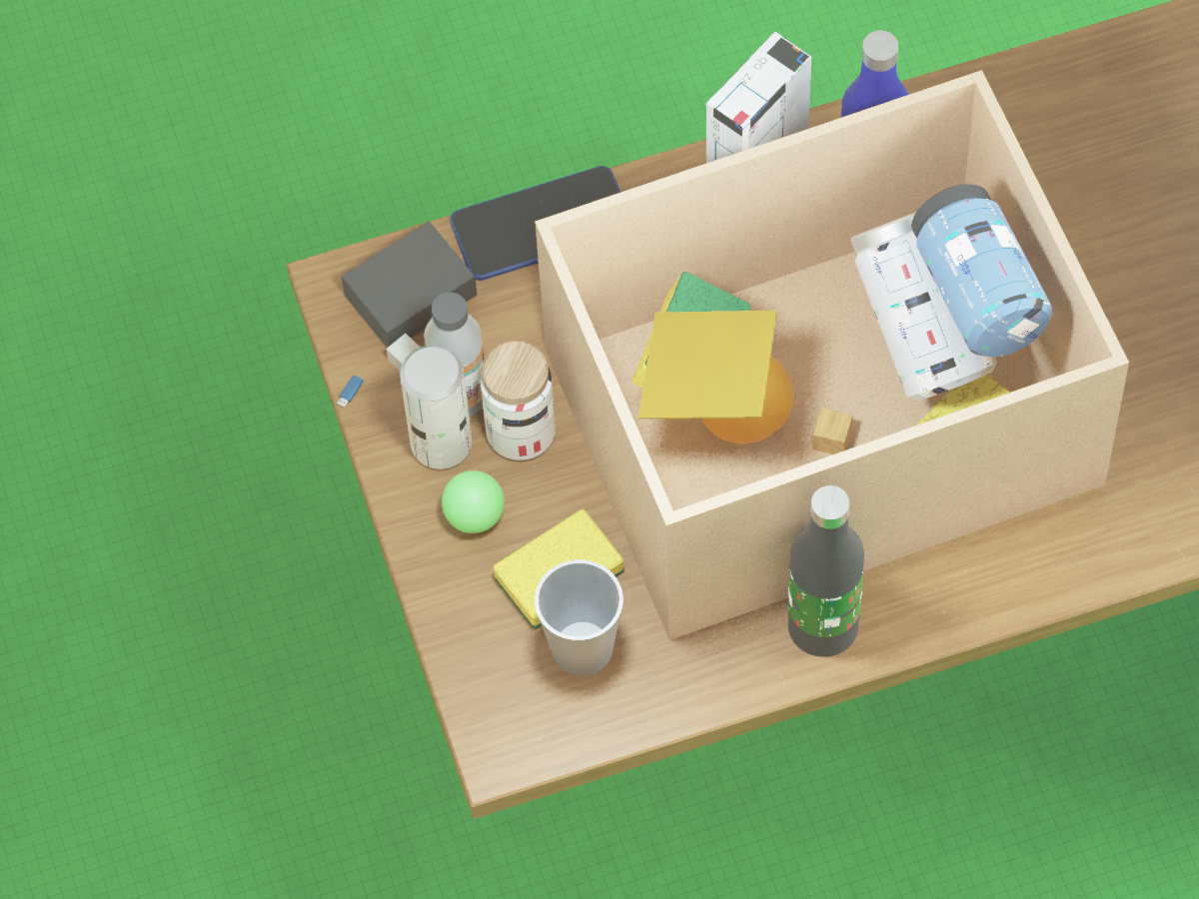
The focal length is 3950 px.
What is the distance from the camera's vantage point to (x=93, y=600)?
14.149ft

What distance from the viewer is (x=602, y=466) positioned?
336.2cm

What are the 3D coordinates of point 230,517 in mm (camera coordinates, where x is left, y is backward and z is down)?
(407, -4354, 75)

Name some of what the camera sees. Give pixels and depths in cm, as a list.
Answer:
- phone (512, 219): 351.1 cm

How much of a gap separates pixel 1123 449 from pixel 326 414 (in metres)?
1.26

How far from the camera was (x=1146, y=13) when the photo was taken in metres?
3.60

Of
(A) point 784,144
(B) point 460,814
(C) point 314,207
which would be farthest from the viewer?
(C) point 314,207

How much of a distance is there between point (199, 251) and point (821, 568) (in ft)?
4.95

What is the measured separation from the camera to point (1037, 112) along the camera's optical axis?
355.7 centimetres

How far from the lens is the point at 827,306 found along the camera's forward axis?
346.8 cm

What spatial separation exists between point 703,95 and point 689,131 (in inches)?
2.03

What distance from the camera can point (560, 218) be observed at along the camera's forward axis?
10.710ft

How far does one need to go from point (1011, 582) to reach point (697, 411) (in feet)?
1.04

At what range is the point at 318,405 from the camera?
14.488 feet

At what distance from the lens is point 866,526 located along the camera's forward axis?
10.752ft

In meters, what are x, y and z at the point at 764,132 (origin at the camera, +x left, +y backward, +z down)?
(-0.142, -3.387, -0.272)

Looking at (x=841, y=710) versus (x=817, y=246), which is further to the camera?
(x=841, y=710)

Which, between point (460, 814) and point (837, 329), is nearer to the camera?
point (837, 329)
